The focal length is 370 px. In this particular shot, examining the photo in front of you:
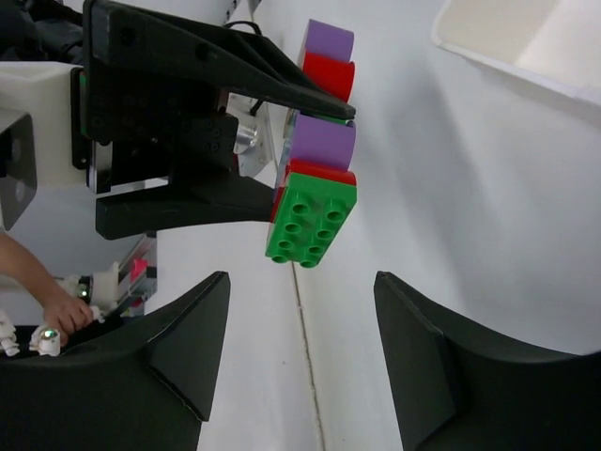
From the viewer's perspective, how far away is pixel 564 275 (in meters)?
0.251

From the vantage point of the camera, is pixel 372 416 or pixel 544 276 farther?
pixel 372 416

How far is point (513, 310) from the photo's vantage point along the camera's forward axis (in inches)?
10.77

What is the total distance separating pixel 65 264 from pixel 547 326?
1.852 m

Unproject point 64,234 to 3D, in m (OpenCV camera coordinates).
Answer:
(-1.004, 0.018, 1.512)

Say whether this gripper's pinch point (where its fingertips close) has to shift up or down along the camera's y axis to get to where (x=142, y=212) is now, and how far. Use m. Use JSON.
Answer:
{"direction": "up", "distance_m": 0.031}

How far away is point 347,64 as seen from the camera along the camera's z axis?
8.55 inches

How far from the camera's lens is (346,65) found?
0.712 feet

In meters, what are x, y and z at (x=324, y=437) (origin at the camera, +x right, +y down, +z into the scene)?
(0.019, 0.228, 0.404)

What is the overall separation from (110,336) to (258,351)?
454 millimetres

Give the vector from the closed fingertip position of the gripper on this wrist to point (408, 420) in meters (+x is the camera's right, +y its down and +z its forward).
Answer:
(0.032, 0.034, -0.042)

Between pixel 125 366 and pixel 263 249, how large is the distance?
48.0 cm

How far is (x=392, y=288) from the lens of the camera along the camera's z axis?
4.86 inches

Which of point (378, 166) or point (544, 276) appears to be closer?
point (544, 276)

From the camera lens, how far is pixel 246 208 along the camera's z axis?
216 mm

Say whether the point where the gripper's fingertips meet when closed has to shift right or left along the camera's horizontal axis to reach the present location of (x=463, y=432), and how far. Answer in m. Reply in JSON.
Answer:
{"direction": "right", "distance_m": 0.033}

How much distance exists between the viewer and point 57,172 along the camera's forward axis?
17.7cm

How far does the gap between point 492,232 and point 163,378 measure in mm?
279

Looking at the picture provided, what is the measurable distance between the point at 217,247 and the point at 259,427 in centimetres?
30.7

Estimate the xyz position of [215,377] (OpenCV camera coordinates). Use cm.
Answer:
(-3.2, 5.2, 12.9)

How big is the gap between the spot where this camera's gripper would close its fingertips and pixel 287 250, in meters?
0.052

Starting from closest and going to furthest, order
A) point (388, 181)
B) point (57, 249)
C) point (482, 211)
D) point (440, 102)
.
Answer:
point (482, 211) < point (440, 102) < point (388, 181) < point (57, 249)

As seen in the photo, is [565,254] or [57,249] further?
[57,249]

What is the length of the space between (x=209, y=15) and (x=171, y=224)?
77.0 centimetres

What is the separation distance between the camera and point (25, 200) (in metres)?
0.162

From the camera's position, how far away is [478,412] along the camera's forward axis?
0.064 metres

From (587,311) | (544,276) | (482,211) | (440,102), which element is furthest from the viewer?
(440,102)
